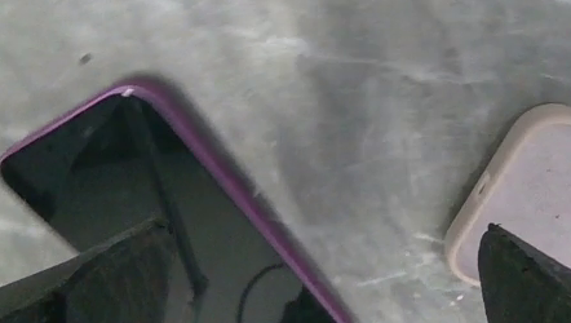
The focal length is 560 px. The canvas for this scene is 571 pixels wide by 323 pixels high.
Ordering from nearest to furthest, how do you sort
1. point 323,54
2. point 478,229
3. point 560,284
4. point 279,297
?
point 560,284 → point 323,54 → point 478,229 → point 279,297

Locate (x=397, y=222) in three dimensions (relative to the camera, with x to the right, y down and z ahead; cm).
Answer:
(4.3, 2.4, 21.1)

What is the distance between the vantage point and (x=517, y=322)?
110 millimetres

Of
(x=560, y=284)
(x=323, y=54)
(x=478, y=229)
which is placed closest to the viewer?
(x=560, y=284)

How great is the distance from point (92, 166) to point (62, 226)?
32 mm

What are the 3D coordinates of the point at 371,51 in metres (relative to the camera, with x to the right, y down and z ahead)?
(0.028, -0.035, 0.178)

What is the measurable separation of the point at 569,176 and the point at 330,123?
88 millimetres

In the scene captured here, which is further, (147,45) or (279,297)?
(279,297)

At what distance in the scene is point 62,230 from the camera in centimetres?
21.9

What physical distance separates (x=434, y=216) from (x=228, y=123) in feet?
0.277

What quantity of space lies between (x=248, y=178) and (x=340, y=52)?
0.059 meters

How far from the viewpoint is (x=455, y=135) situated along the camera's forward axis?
0.190m

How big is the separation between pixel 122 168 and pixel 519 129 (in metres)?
0.137

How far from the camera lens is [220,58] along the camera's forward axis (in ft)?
0.607

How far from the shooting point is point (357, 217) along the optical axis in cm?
21.2

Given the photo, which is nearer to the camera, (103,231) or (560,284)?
(560,284)

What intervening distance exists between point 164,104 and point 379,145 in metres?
0.074

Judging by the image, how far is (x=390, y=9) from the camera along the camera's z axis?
0.559ft

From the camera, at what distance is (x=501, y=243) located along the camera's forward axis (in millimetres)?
124

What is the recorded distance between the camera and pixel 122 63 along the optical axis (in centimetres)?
19.0

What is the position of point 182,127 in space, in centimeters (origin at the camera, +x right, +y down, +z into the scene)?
(-3.3, -1.1, 19.0)

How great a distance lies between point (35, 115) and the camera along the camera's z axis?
0.204 m

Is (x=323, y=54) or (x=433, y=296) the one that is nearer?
(x=323, y=54)
